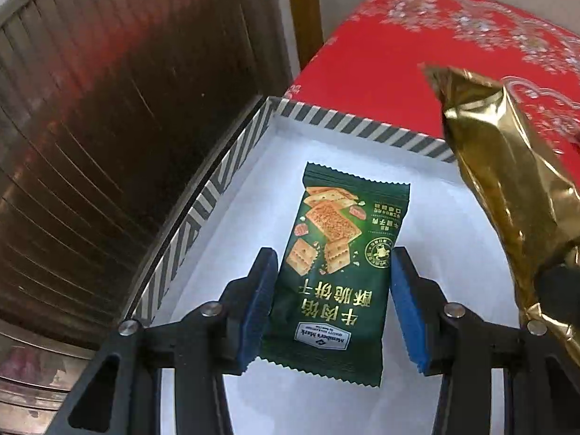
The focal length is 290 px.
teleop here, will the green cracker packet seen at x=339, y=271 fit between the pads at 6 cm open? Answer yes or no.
yes
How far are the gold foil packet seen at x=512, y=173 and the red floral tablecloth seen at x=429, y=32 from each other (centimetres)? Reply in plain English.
As the crow flies, the gold foil packet seen at x=512, y=173 to the red floral tablecloth seen at x=429, y=32 is 32.8 cm.
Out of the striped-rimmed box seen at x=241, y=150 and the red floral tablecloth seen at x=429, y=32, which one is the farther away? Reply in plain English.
Between the red floral tablecloth seen at x=429, y=32 and the striped-rimmed box seen at x=241, y=150, the one that lies farther from the camera is the red floral tablecloth.
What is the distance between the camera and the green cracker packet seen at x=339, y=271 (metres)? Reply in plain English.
The distance from the camera to the green cracker packet seen at x=339, y=271 is 0.112 m.
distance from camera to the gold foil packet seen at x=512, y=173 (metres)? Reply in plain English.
The gold foil packet seen at x=512, y=173 has a depth from the camera of 0.080 m.
